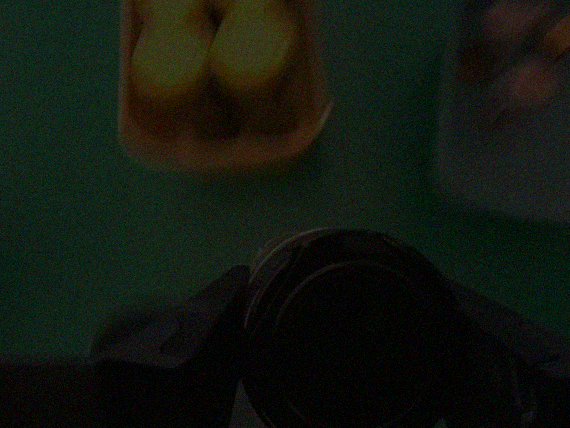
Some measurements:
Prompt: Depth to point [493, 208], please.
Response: 31.2 cm.

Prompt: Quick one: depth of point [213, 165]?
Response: 25.9 cm.

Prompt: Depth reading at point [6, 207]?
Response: 34.4 cm.

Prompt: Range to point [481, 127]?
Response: 31.3 cm.

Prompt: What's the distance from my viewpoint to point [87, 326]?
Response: 32.1 cm.

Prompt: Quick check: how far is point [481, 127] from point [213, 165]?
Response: 21.9 cm.

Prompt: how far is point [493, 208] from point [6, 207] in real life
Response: 42.3 cm.

